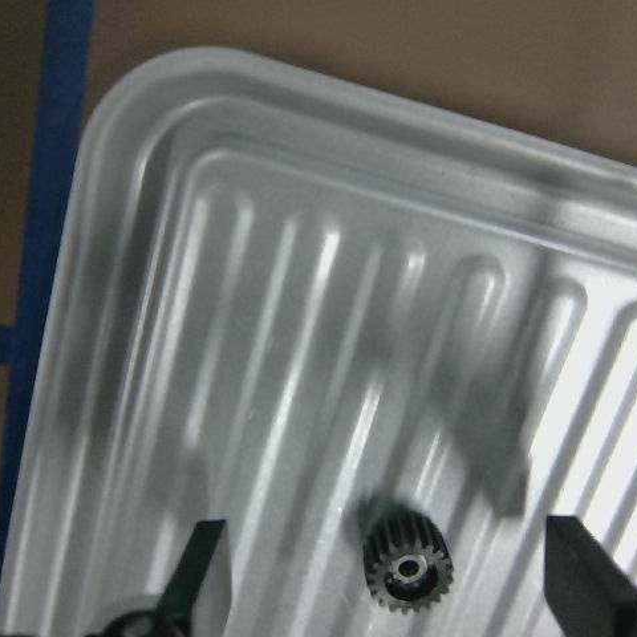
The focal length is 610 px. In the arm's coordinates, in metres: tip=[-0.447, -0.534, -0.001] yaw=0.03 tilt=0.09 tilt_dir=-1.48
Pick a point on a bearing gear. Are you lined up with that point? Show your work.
Bearing gear: pixel (405, 551)
Spot straight below the gripper: (385, 544)
Gap right in the image ~ 0.003 m
Gap up in the image ~ 0.006 m
Image right, in the arm's axes = (cos(yaw), sin(yaw)) = (cos(0.03), sin(0.03)) = (1.000, 0.030)
Image up, in the arm's axes = (-sin(yaw), cos(yaw)) = (-0.030, 1.000)
Move = gap right * image right + gap up * image up = 0.003 * (1.000, 0.030) + 0.006 * (-0.030, 1.000) = (0.003, 0.006) m
New position = tip + move = (-0.447, -0.534) + (0.003, 0.006) = (-0.444, -0.528) m
Length of the move = sqrt(0.003**2 + 0.006**2) = 0.007 m
Lined up (within 0.02 m)? 0.007 < 0.02, so yes
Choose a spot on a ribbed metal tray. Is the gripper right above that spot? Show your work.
Ribbed metal tray: pixel (340, 297)
Spot straight below the gripper: (385, 544)
Gap right in the image ~ -0.011 m
Gap up in the image ~ 0.065 m
Image right, in the arm's axes = (cos(yaw), sin(yaw)) = (cos(0.03), sin(0.03)) = (1.000, 0.030)
Image up, in the arm's axes = (-sin(yaw), cos(yaw)) = (-0.030, 1.000)
Move = gap right * image right + gap up * image up = -0.011 * (1.000, 0.030) + 0.065 * (-0.030, 1.000) = (-0.013, 0.065) m
New position = tip + move = (-0.447, -0.534) + (-0.013, 0.065) = (-0.460, -0.469) m
Length of the move = sqrt((-0.013)**2 + 0.065**2) = 0.066 m
Lined up (within 0.02 m)? 0.066 >= 0.02, so no
